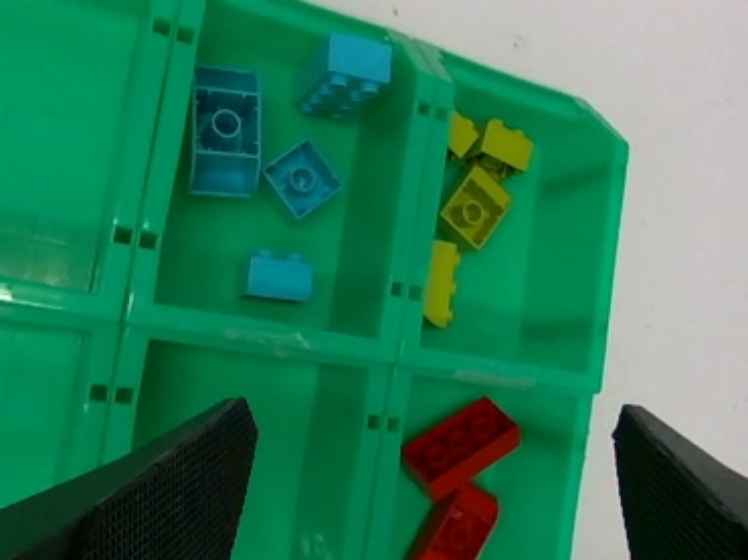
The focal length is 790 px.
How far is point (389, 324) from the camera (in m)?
0.370
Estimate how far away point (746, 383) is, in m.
0.593
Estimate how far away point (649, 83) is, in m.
0.545
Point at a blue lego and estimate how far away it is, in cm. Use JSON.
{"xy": [300, 174], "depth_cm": 42.2}
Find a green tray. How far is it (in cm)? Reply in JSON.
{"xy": [31, 306], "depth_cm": 30.1}
